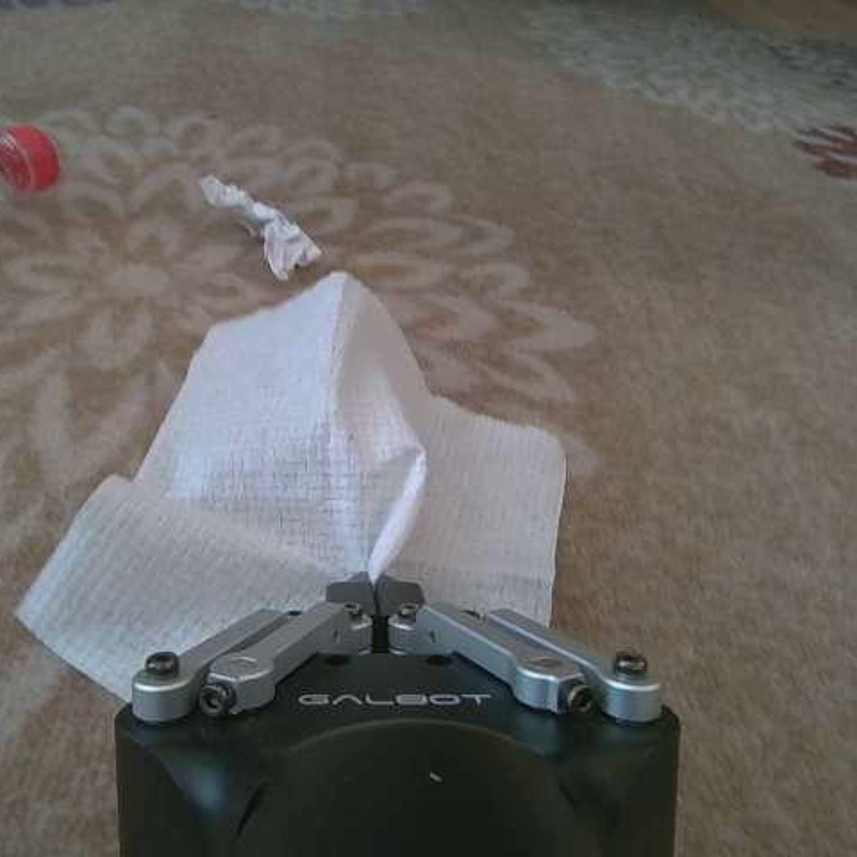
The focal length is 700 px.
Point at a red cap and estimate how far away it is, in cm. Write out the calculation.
Location: (25, 156)
Opposite edges: (24, 125), (24, 191)
Apparent size = 191 - 125 = 66 px
Real size: about 3.2 cm
Depth = focal length * real size / apparent size = 700 * 3.2 / 66 = 33.9 cm
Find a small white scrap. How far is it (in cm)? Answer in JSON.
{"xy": [291, 249], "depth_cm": 36.5}
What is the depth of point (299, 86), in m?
0.564
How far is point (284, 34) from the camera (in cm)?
65.6
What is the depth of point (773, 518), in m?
0.282
